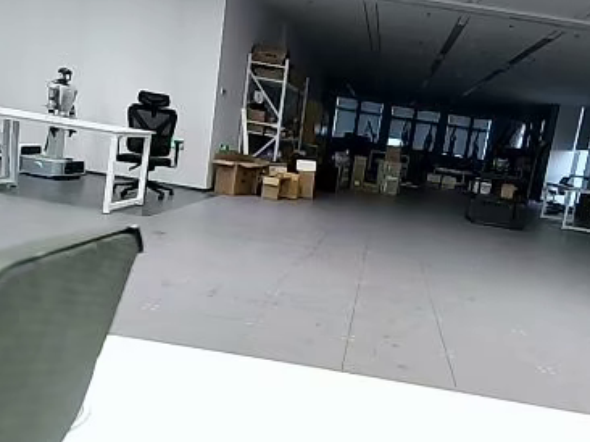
Give me the range from the camera to the surface at column 41, row 362.
7.2cm
What's the camera depth reading for the surface at column 102, row 420?
40.8cm
Report the depth value at the surface at column 242, row 396.
44.9cm
Does the camera see the surface at column 31, row 249 at a greater distance than the surface at column 482, row 429?
No
